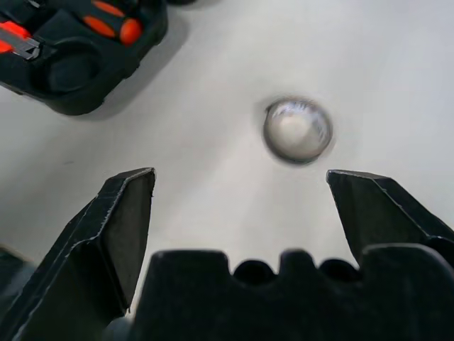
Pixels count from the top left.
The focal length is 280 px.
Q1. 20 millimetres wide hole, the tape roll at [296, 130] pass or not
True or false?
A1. False.

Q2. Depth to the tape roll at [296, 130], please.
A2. 21.6 centimetres.

